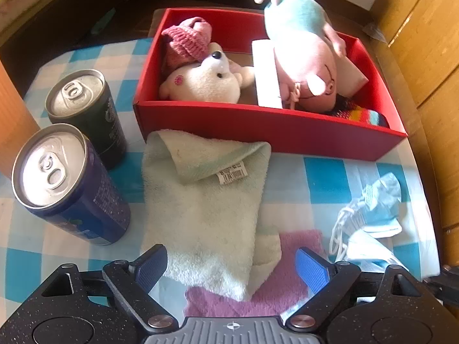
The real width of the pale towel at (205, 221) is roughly 0.100 metres.
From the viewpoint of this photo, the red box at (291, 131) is 0.216 metres away.
